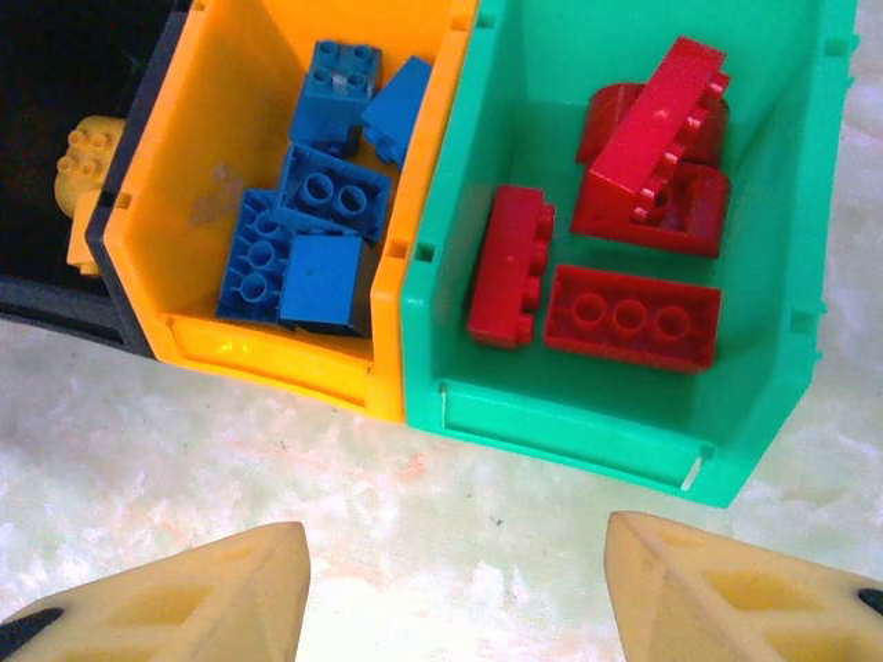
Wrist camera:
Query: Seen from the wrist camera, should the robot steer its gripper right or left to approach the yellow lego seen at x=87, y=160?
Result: left
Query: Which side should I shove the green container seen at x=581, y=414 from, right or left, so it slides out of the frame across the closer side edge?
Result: left
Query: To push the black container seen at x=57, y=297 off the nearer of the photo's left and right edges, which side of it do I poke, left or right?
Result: right
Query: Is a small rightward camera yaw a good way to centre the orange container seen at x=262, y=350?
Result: no
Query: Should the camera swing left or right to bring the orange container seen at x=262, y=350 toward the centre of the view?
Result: left
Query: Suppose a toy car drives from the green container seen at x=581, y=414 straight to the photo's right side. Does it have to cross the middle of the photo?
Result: no
